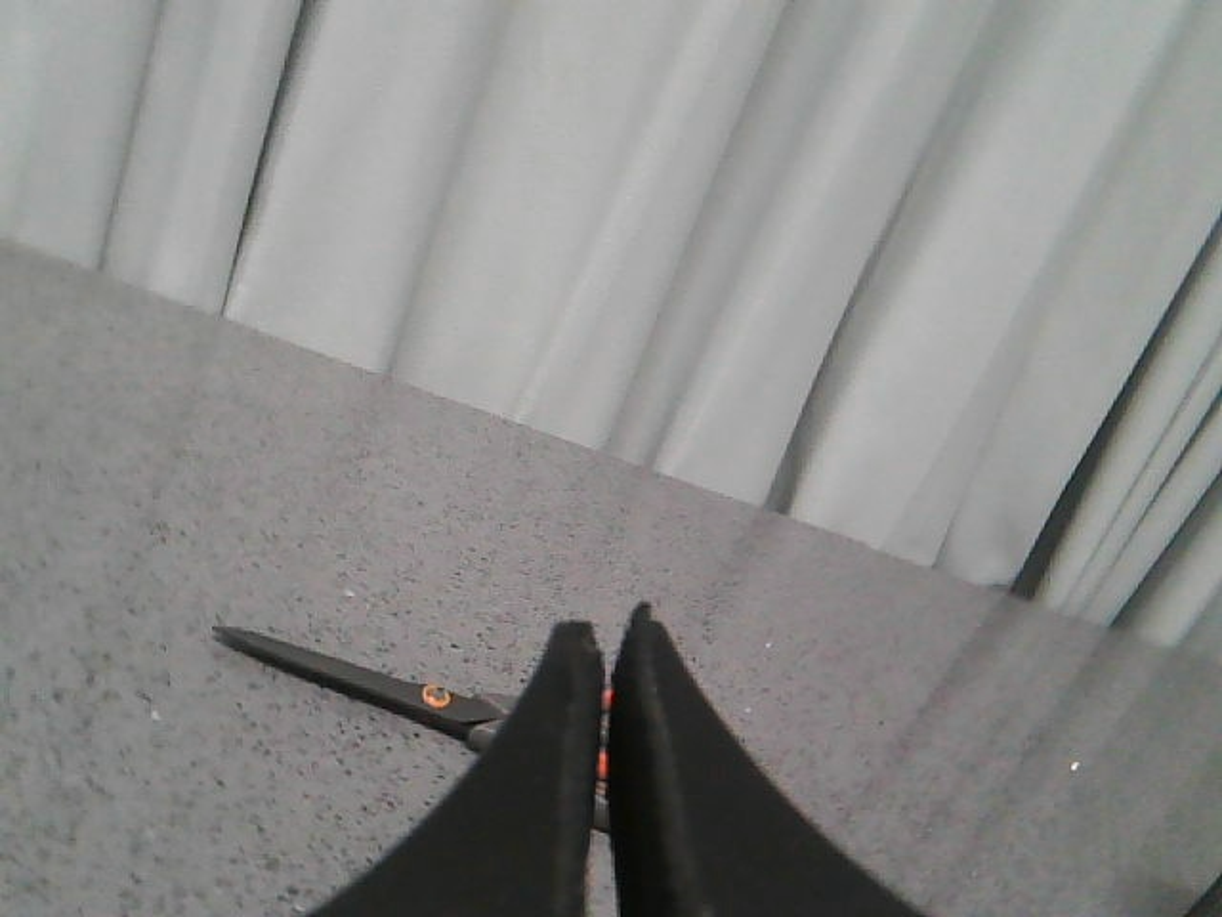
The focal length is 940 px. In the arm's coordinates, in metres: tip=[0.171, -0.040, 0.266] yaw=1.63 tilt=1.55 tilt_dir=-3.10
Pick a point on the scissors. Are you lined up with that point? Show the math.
Scissors: at (365, 682)
Going straight down, the gripper lands: below the image
Offset right in the image: about -0.020 m
Offset up in the image: about 0.185 m
Image right, in the arm's axes = (cos(yaw), sin(yaw)) = (cos(1.63), sin(1.63)) = (-0.059, 0.998)
Image up, in the arm's axes = (-sin(yaw), cos(yaw)) = (-0.998, -0.059)
Move = offset right * image right + offset up * image up = -0.020 * (-0.059, 0.998) + 0.185 * (-0.998, -0.059) = (-0.183, -0.031) m
Goal = tip + move = (0.171, -0.040) + (-0.183, -0.031) = (-0.012, -0.071) m
Length of the move = sqrt((-0.183)^2 + (-0.031)^2) = 0.186 m
Lined up (within 0.02 m)? 0.186 >= 0.02, so no
